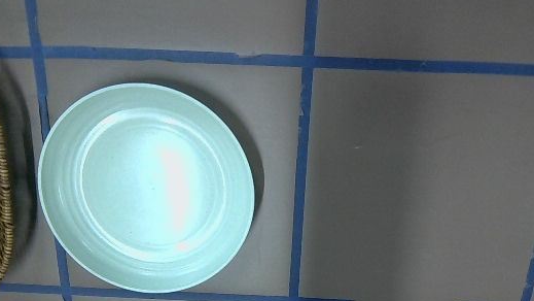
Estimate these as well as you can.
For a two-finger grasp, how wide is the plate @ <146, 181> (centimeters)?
roughly 19.3 centimeters
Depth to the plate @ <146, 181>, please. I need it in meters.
roughly 0.450 meters
